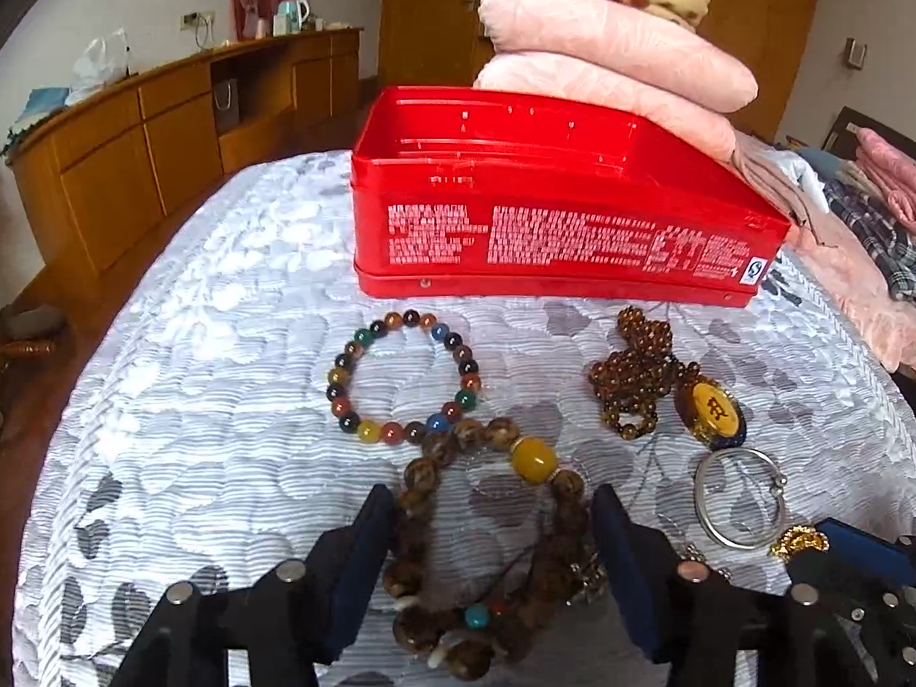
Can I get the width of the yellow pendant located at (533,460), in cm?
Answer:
Just about 1.6 centimetres.
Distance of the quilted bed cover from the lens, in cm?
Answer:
Estimated at 12.1 centimetres.
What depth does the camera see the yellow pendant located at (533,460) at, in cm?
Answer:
About 13.2 centimetres.
